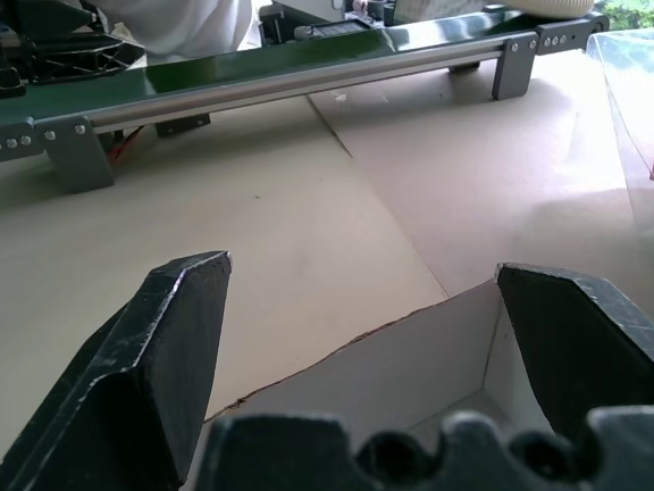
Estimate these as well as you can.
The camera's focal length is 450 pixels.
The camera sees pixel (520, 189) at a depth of 36.1 cm.
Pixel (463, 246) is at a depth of 31.1 cm.
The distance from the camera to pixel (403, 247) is 31.2 cm.
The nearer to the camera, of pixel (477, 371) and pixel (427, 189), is pixel (477, 371).
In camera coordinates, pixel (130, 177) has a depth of 39.7 cm.
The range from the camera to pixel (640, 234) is 30.0 cm.
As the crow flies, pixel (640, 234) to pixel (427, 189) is 15.2 cm.
